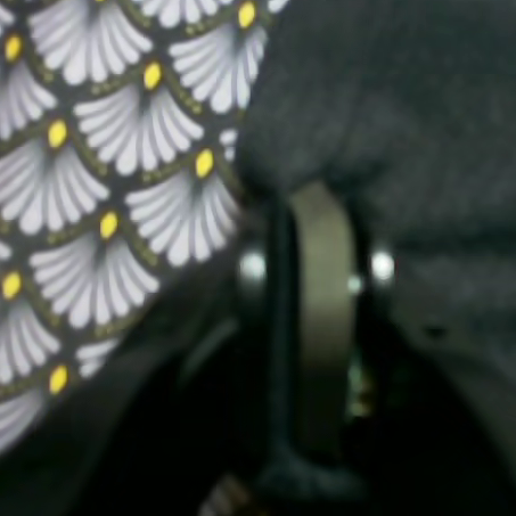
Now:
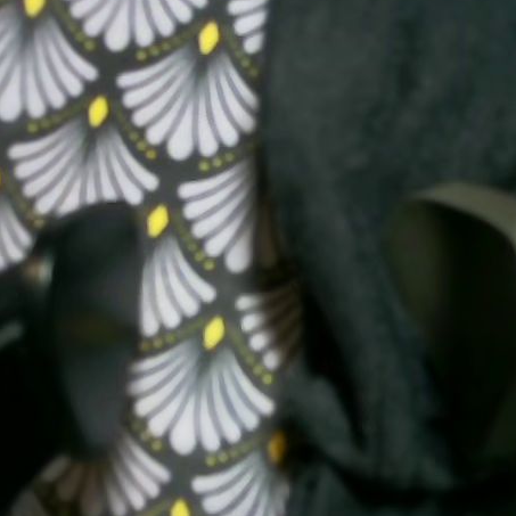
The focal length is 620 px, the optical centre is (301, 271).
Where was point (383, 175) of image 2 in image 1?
hidden
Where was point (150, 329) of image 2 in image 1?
hidden
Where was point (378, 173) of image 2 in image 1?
hidden
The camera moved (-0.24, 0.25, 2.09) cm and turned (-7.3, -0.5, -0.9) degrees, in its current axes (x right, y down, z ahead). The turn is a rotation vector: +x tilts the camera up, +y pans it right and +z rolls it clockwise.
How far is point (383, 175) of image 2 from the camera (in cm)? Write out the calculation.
In image 1: hidden, so can't triangulate
Estimated depth ≈ 11.0 cm
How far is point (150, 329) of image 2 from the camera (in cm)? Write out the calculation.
In image 1: hidden, so can't triangulate
Estimated depth ≈ 13.1 cm
